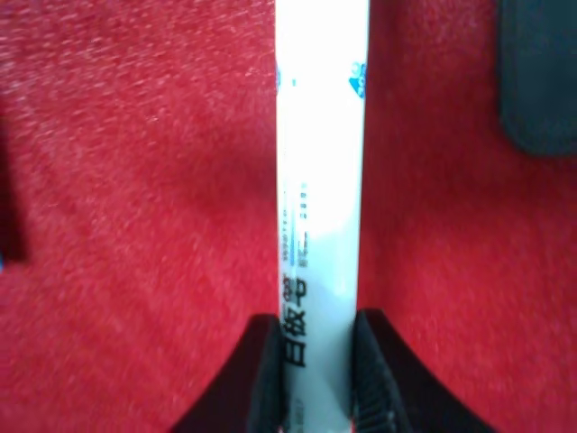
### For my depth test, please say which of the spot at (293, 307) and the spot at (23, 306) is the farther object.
the spot at (23, 306)

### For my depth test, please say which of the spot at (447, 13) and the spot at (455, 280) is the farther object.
the spot at (455, 280)

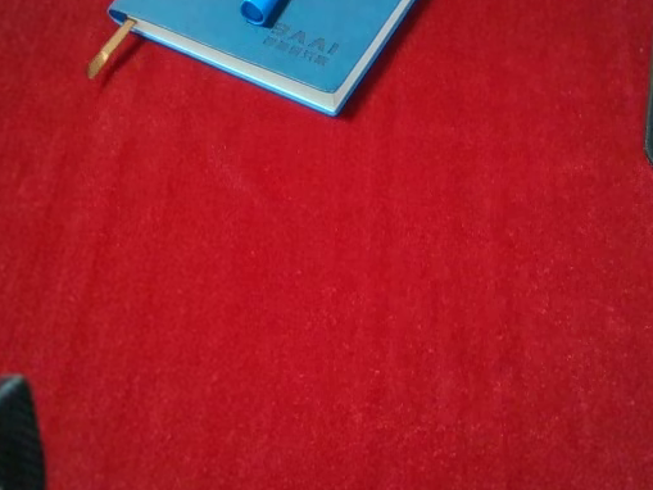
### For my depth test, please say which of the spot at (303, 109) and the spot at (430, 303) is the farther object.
the spot at (303, 109)

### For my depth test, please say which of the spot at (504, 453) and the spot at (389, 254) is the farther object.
the spot at (389, 254)

